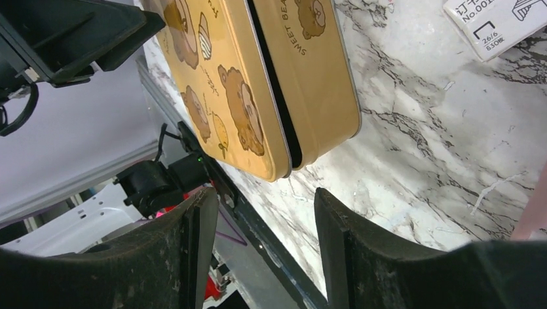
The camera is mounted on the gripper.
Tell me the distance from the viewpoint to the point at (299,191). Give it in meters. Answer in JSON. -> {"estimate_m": 0.323}
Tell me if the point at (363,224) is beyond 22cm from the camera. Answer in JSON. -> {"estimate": false}
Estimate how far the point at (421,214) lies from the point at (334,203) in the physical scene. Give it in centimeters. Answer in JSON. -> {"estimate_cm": 12.1}
